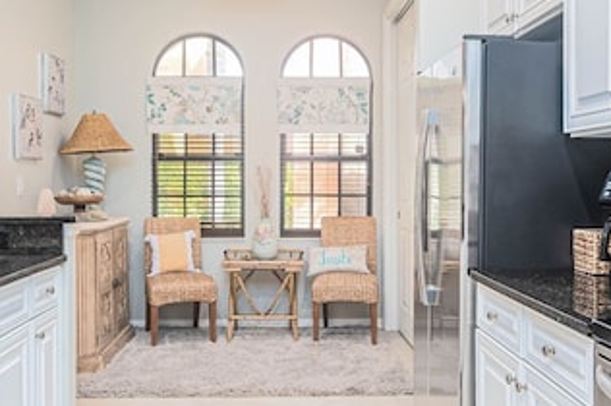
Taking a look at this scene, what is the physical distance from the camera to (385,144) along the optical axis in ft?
17.5

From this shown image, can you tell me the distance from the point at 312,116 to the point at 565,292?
3.69 metres

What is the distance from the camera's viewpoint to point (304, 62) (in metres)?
5.44

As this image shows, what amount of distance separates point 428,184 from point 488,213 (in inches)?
17.8

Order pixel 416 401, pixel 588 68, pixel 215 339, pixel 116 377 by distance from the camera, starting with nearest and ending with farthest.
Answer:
pixel 588 68
pixel 416 401
pixel 116 377
pixel 215 339

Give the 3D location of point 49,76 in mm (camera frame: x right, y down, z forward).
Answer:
(-1811, -899, 4548)

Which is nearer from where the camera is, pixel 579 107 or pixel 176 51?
pixel 579 107

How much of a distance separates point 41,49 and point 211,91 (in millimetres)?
1431

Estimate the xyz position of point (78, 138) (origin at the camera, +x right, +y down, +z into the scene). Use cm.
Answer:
(-168, -48, 478)

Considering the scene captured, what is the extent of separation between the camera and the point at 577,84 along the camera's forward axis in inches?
86.3

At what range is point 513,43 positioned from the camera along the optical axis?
235cm

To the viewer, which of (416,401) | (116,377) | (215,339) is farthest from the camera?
(215,339)

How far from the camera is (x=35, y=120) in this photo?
425 cm

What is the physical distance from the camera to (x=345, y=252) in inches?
200

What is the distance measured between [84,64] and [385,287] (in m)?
3.08

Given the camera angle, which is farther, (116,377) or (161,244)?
(161,244)

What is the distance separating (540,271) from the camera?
7.66ft

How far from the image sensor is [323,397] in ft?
12.3

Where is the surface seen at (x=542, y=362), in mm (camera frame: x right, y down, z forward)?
(646, 432, 1835)

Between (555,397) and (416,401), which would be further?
(416,401)

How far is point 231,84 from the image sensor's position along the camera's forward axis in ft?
17.7

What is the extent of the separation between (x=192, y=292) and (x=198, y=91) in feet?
5.55

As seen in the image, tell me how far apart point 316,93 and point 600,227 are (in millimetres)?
3274
